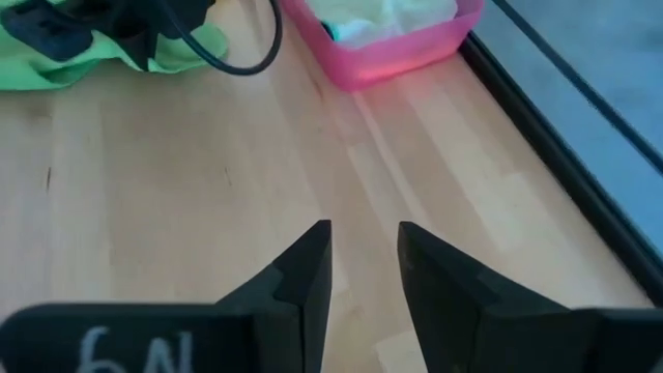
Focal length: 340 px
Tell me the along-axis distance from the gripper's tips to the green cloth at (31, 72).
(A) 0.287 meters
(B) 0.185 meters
A
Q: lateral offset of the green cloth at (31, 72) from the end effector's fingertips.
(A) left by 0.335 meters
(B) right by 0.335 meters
A
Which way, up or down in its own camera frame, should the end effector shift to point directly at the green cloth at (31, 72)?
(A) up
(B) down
A
